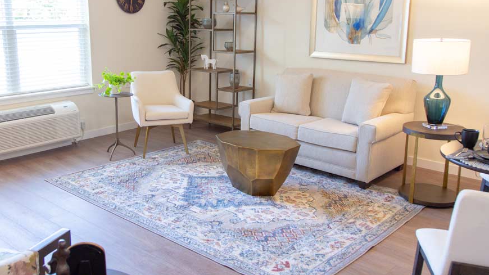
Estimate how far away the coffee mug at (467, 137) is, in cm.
286.5
